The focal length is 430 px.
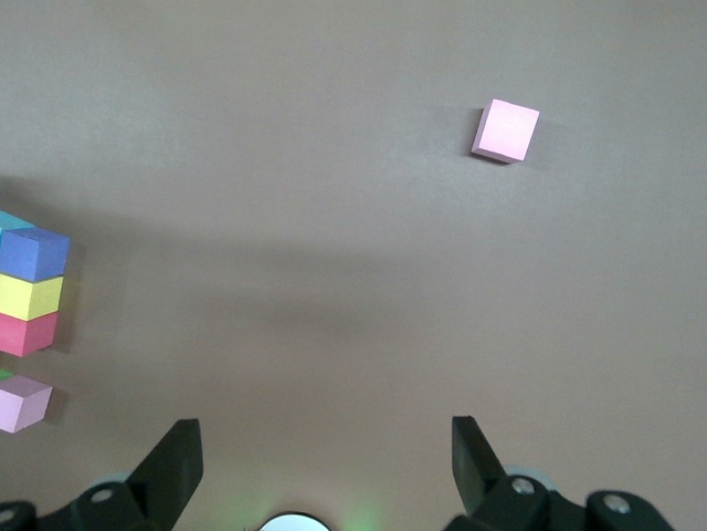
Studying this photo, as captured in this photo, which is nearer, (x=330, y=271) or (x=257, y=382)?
(x=330, y=271)

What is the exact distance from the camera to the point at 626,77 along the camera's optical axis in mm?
561

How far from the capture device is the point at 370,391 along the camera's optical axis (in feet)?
2.201

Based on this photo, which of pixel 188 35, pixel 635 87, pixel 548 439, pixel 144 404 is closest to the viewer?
pixel 635 87

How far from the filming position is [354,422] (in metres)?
0.682

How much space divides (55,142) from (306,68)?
40.5 centimetres

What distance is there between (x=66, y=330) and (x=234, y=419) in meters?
0.317

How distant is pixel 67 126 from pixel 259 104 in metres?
0.302

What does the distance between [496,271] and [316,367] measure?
0.311 m

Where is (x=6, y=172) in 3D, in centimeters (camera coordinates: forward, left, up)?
(66.7, 55.1, 15.0)

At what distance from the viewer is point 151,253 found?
66.7cm

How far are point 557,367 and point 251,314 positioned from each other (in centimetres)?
47.2

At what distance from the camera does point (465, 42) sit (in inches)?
22.53

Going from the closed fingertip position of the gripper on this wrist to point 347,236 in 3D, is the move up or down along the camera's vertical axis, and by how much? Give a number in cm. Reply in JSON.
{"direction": "up", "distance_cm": 10.5}

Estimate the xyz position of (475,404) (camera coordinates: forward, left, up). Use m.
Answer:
(0.658, -0.184, -0.211)

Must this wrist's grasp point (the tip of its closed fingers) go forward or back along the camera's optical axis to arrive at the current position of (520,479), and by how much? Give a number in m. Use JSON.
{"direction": "back", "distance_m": 0.060}

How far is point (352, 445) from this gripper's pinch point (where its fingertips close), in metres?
0.573

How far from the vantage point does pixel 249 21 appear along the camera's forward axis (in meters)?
0.594

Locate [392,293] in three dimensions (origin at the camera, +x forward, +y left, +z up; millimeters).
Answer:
(641, -54, -39)

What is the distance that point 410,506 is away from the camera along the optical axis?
698 millimetres

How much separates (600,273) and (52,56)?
2.827 feet

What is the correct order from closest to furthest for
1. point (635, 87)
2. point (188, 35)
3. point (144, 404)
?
point (635, 87)
point (188, 35)
point (144, 404)

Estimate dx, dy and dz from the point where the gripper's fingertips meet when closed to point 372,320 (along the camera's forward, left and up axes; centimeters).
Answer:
(48.7, -3.6, -2.1)

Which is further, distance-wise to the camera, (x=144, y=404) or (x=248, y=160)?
(x=144, y=404)

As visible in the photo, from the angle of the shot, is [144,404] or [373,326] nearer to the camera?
[373,326]

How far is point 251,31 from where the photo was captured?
1.956 ft

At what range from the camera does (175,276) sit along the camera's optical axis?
26.34 inches
